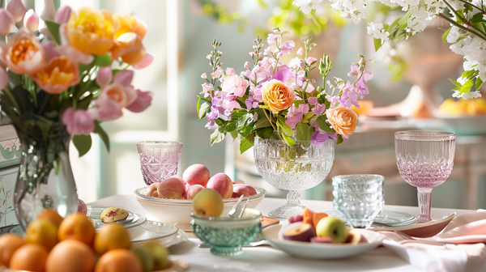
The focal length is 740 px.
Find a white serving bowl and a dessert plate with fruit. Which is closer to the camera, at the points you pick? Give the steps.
White serving bowl: pixel (184, 207), depth ~ 154.0 cm
Dessert plate with fruit: pixel (320, 237), depth ~ 131.7 cm
Depths: 131.7 < 154.0
Closer to the camera: dessert plate with fruit
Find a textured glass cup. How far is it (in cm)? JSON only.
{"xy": [424, 163], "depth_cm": 160.6}
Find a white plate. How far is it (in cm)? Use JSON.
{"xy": [321, 248], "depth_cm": 127.7}
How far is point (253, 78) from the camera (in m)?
1.685
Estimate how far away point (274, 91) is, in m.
1.566
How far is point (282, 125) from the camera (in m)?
1.639
